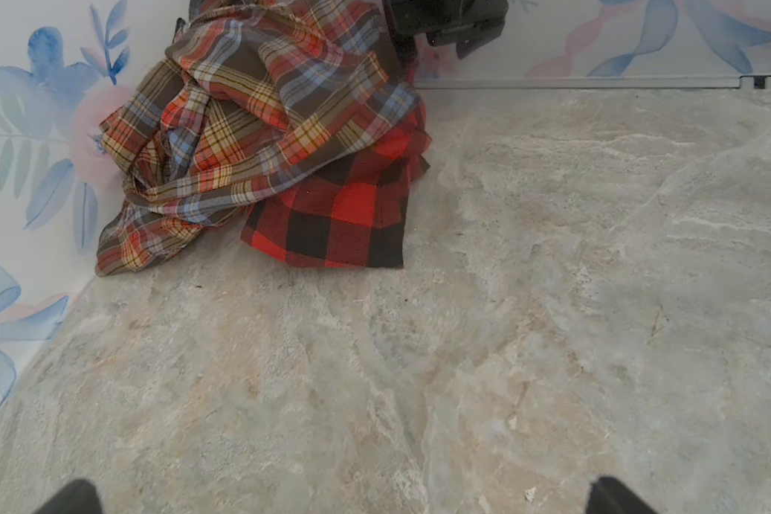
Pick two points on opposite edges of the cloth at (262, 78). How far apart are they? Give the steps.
Physical size ≈ 29.4 cm
Edges: (114, 158), (380, 16)
Size in pixels = √((380 − 114)² + (158 − 16)²) = 302 px
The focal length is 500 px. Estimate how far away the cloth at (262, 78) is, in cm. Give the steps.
Depth = focal length × physical size / size in pixels = 500 × 29.4 / 302 = 48.7 cm
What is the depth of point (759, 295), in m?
0.343
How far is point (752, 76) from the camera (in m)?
0.472
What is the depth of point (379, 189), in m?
0.455
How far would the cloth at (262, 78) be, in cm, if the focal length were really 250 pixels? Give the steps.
Depth = focal length × physical size / size in pixels = 250 × 29.4 / 302 = 24.3 cm
